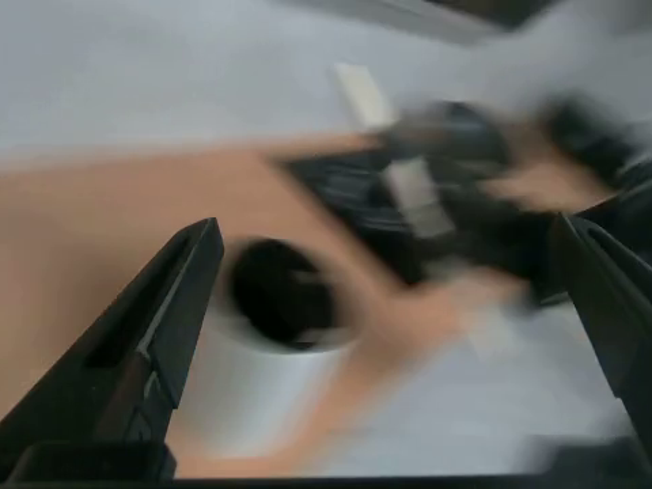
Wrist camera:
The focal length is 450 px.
With the holder @ column 266, row 326 as zero, what's the depth of the spot at column 237, row 451? Reply in plain English. -> Approximately 61 mm.
Pick the nearer of the spot at column 98, row 300 and the spot at column 644, row 44. Reply in plain English. -> The closer one is the spot at column 98, row 300.
In this picture, how far from the camera is the spot at column 357, row 427? Reply in plain English. -> The depth is 556 mm.
Where along the depth axis is the spot at column 46, row 275, counting from the camera? Reply in plain English. -> 549 mm from the camera.
